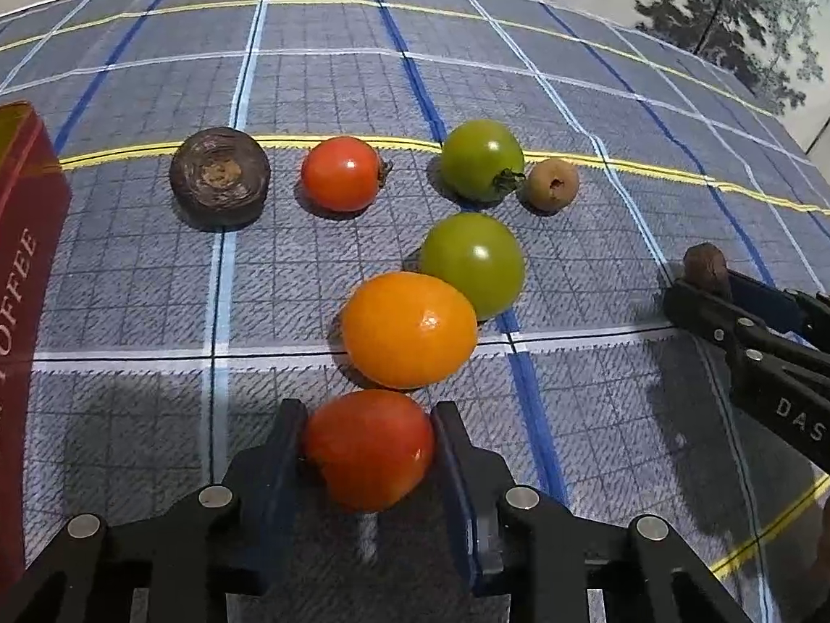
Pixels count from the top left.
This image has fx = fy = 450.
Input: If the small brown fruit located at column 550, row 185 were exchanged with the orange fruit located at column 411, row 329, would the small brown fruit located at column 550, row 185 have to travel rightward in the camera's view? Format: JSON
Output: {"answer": "no"}
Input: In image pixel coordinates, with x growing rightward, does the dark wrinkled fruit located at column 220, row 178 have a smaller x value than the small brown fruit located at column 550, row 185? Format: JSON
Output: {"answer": "yes"}
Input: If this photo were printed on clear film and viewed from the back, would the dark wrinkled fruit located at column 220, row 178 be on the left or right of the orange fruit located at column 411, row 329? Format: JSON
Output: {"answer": "right"}
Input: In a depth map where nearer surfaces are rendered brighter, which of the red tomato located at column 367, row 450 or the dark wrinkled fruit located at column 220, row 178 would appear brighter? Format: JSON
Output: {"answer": "the red tomato"}
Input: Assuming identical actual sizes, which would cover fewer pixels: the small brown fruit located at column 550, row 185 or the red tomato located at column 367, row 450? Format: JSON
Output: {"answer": "the small brown fruit"}
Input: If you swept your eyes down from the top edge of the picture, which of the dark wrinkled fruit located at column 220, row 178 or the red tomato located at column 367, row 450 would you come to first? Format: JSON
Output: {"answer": "the dark wrinkled fruit"}
